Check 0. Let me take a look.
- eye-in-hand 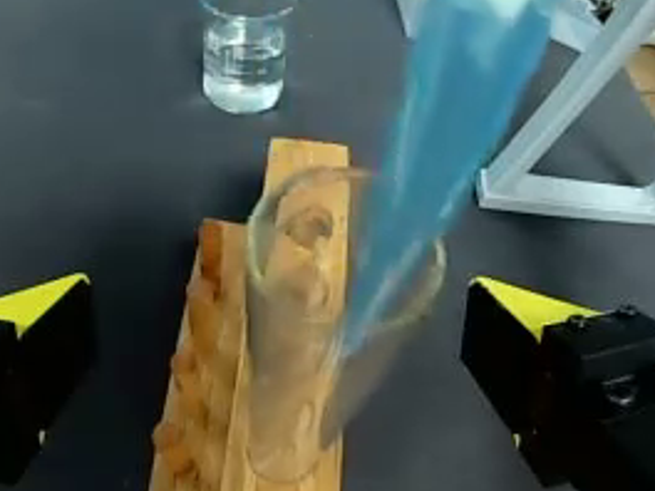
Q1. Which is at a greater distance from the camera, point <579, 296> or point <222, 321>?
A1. Point <579, 296> is the farther one.

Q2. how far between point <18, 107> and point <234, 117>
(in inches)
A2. Roughly 6.4 inches.

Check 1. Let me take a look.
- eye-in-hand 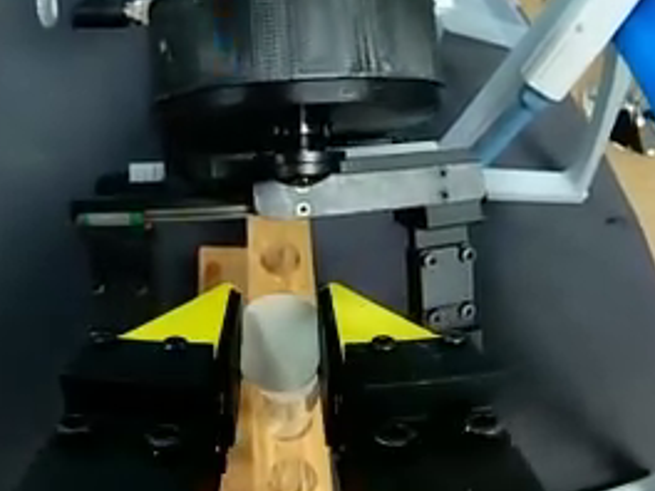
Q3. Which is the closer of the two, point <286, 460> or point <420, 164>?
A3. It's point <420, 164>.

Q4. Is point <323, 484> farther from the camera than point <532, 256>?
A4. no

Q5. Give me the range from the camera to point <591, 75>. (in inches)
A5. 71.9 inches.

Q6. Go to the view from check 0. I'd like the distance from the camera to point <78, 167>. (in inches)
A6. 12.1 inches from the camera.

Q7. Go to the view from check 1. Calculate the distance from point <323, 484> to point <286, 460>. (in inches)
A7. It comes to 0.8 inches.

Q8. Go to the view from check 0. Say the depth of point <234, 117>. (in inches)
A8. Looks like 14.0 inches.

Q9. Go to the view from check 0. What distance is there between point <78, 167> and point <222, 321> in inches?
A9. approx 5.7 inches

